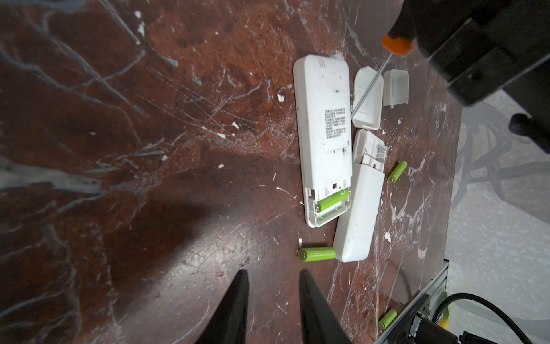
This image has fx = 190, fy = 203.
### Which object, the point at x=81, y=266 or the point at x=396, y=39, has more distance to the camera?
the point at x=396, y=39

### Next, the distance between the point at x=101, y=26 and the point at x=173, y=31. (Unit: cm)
2.9 centimetres

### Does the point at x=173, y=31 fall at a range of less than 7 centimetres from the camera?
no

